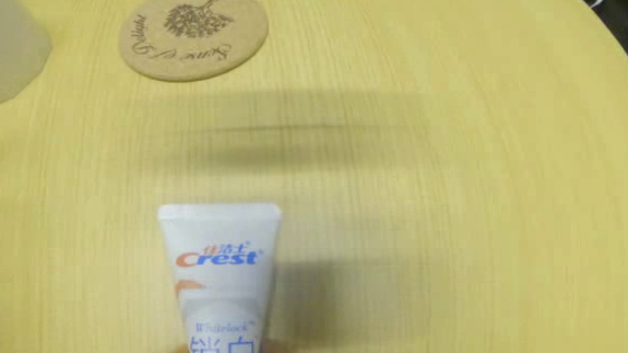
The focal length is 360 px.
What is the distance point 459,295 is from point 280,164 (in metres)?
0.11

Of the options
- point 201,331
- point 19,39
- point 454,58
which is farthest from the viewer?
point 454,58

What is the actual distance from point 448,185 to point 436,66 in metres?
0.09

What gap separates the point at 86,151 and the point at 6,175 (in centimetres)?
5.6

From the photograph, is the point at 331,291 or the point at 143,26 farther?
the point at 143,26

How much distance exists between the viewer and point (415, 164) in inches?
6.77

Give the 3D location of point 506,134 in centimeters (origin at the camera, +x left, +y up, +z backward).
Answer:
(-11.9, 3.1, -18.9)

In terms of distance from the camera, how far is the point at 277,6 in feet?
0.66

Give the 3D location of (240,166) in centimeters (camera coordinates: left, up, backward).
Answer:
(3.3, 0.5, -15.8)

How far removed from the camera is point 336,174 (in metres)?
0.16

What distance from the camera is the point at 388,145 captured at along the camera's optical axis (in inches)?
6.82

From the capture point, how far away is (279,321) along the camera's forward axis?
138 millimetres

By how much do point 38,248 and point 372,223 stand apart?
164 mm

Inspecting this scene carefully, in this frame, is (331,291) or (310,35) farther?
(310,35)

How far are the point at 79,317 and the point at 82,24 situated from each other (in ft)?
0.70

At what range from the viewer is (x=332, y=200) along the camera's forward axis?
0.16m

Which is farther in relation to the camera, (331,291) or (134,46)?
(134,46)

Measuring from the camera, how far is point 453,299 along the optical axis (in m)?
0.15

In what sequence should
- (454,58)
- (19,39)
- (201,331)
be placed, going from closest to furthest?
1. (201,331)
2. (19,39)
3. (454,58)

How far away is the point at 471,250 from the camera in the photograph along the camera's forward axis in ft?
0.53

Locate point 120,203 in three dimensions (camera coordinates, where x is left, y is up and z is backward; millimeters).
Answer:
(89, -13, -143)

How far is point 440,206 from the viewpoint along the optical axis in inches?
6.55

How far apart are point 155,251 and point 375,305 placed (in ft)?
0.34
